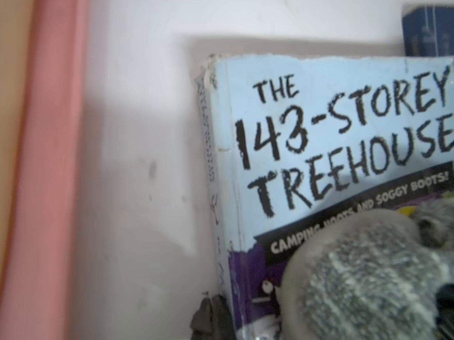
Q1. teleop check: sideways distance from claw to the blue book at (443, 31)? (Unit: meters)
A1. My estimate is 0.135 m right.

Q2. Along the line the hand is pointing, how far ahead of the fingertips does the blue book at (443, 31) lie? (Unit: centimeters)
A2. Roughly 8.8 cm ahead of the tips.

